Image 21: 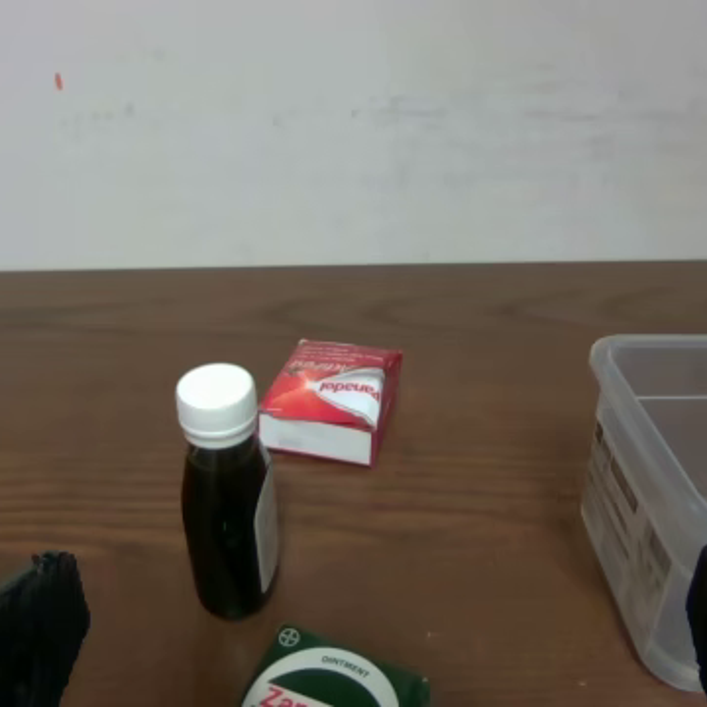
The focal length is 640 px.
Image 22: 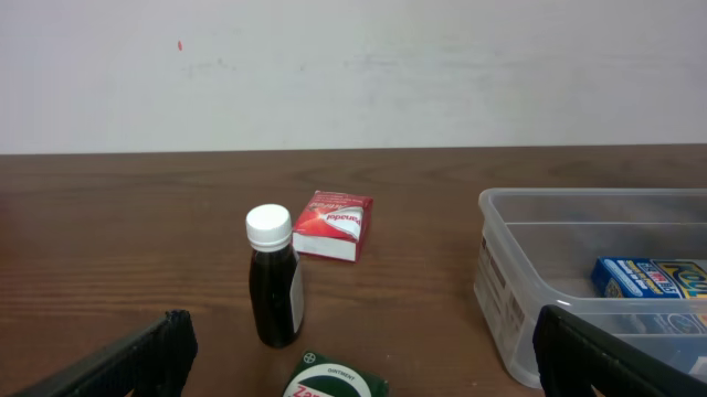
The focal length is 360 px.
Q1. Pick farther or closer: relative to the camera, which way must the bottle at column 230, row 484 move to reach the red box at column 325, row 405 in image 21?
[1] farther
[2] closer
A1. 1

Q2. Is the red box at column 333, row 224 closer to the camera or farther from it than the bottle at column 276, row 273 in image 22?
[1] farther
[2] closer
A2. 1

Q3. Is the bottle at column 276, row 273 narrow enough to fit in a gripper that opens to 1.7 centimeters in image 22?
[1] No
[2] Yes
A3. 1

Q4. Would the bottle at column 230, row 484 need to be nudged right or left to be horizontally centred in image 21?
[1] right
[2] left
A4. 1

